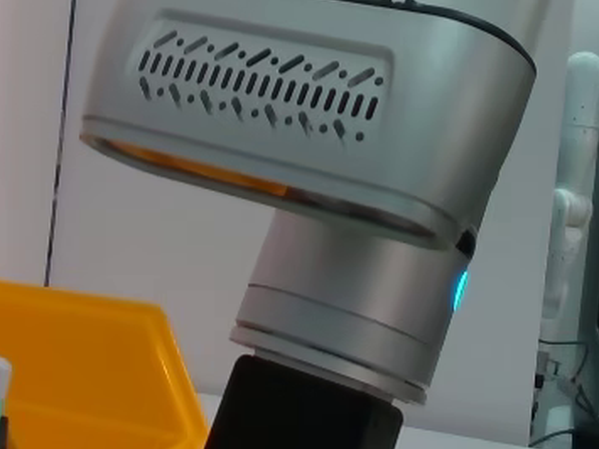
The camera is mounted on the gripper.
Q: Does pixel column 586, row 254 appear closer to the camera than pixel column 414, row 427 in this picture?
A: No
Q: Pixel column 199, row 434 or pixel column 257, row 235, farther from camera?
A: Looks like pixel column 257, row 235.
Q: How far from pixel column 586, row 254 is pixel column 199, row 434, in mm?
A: Estimated: 1962mm.
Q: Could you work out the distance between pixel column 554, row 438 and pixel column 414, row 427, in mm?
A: About 1708mm, straight-line.
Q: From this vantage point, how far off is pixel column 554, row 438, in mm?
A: The depth is 2381mm.
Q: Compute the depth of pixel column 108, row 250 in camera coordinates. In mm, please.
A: Maybe 835mm.
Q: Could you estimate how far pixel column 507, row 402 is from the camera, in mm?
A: That's 773mm.
